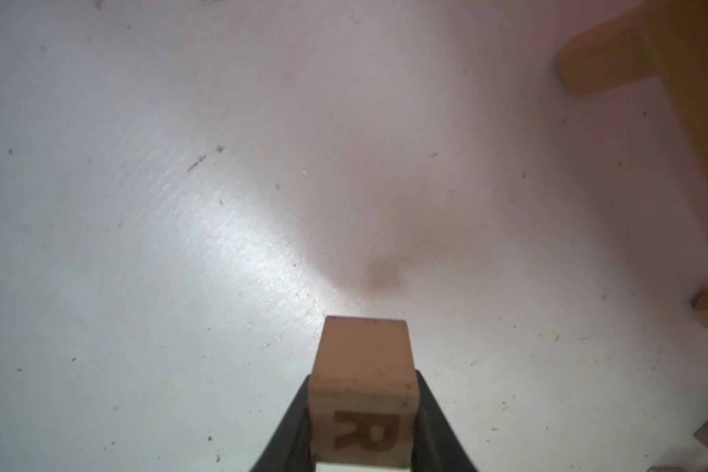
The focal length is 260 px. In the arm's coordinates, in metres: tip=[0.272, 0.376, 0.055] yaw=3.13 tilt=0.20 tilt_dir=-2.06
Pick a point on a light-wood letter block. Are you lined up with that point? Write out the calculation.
Light-wood letter block: pixel (363, 367)
Where the gripper would land: (368, 386)
Error right in the picture ~ -0.003 m
Error up in the picture ~ 0.020 m
Picture right, in the arm's axes = (cos(yaw), sin(yaw)) = (cos(3.13), sin(3.13)) = (-1.000, 0.012)
Picture up, in the arm's axes = (-sin(yaw), cos(yaw)) = (-0.012, -1.000)
Move = error right * picture right + error up * picture up = -0.003 * (-1.000, 0.012) + 0.020 * (-0.012, -1.000) = (0.003, -0.020) m
Goal = tip + move = (0.272, 0.376) + (0.003, -0.020) = (0.275, 0.356) m
Distance to move = sqrt(0.003**2 + (-0.020)**2) = 0.02022 m
Lined up (within 0.02 m)? 0.02022 >= 0.02, so no
